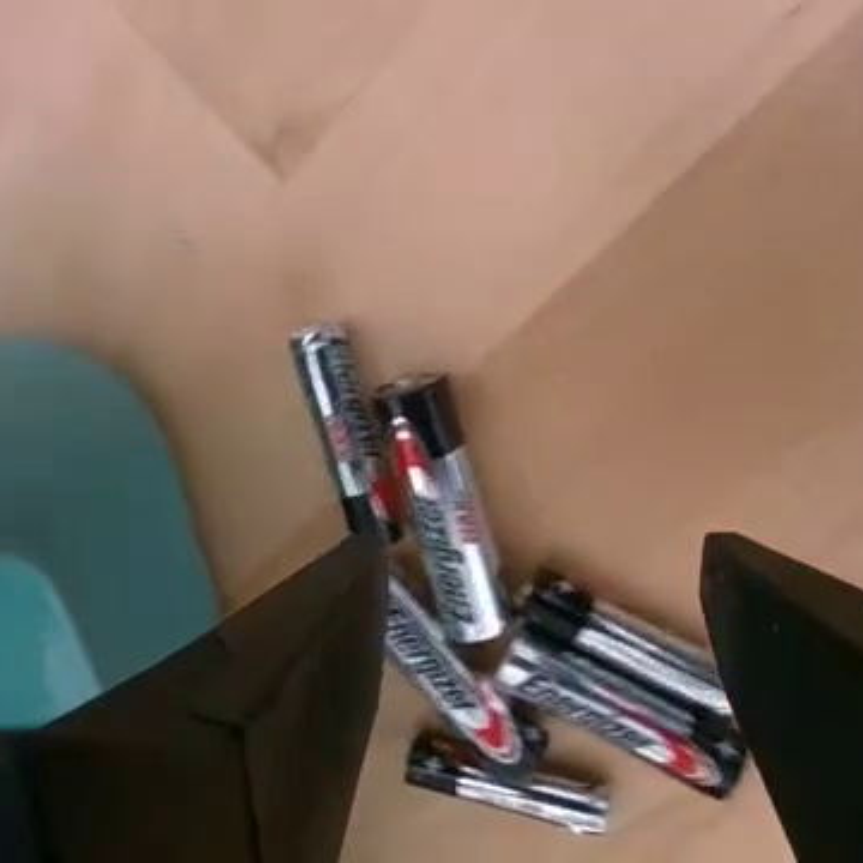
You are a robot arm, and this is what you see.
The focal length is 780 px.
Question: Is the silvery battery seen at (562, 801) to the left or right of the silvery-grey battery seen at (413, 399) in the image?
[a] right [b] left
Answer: [a] right

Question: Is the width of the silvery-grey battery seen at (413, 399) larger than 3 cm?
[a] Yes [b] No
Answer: [b] No

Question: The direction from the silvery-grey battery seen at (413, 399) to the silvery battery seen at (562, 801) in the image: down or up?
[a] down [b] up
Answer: [a] down

